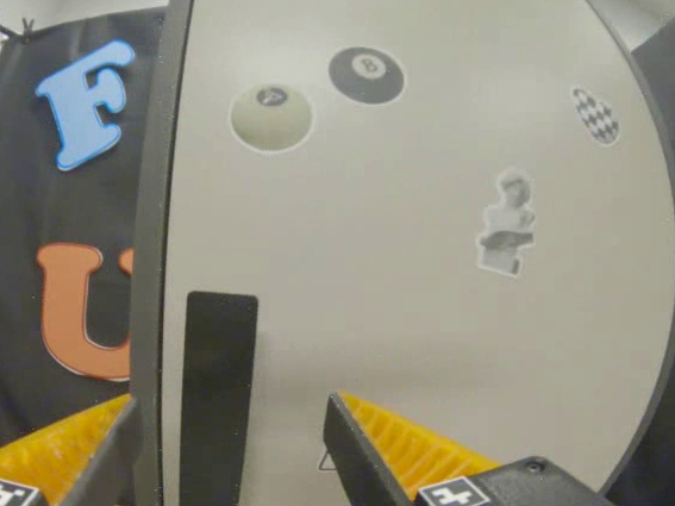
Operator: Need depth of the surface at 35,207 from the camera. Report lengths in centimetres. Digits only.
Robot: 72.5
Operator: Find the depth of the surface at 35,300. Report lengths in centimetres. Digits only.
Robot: 71.0
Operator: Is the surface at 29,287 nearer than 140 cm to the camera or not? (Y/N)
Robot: Y.
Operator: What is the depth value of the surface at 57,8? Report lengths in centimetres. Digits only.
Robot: 122.9
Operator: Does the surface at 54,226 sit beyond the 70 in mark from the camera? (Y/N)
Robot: N.
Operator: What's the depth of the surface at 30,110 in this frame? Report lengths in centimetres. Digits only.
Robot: 72.8
